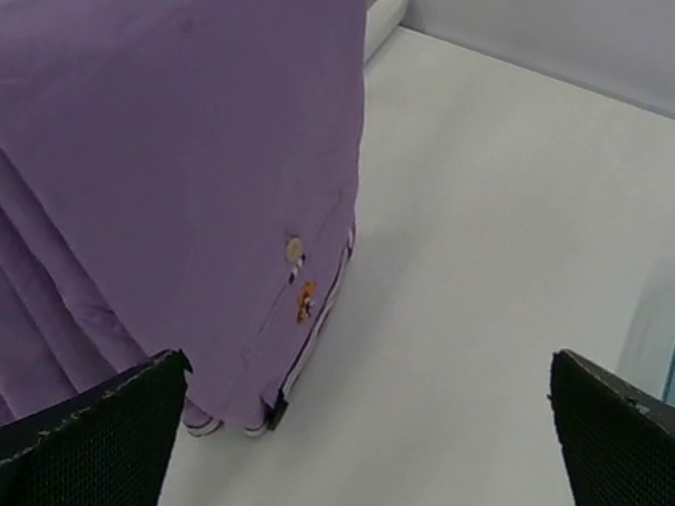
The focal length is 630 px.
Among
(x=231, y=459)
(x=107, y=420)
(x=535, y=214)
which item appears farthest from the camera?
(x=535, y=214)

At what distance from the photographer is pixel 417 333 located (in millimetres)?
479

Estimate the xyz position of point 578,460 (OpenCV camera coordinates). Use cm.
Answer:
(5.0, 4.3, 12.3)

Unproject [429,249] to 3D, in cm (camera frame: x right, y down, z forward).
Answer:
(7.8, -0.3, 52.7)

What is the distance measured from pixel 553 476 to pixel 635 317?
154mm

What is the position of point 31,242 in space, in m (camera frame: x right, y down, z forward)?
(-0.098, -0.003, 0.206)

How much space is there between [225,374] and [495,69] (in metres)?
0.48

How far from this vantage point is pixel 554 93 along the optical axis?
640 mm

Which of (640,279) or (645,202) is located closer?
(640,279)

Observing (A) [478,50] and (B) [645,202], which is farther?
(A) [478,50]

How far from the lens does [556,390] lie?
0.14m

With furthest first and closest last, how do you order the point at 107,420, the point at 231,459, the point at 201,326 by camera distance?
the point at 231,459, the point at 201,326, the point at 107,420

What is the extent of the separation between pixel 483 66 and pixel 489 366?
357 mm

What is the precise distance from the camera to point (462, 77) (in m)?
0.66

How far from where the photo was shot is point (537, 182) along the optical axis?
0.57 m

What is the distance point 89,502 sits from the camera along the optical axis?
103 millimetres

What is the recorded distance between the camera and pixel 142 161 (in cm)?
22.9

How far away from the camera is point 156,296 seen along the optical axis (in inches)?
10.19

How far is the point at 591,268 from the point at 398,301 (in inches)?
6.56

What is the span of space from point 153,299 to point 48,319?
0.132 ft

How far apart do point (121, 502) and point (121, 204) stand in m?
0.13

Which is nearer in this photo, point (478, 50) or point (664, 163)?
point (664, 163)

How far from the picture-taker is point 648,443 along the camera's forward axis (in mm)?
91
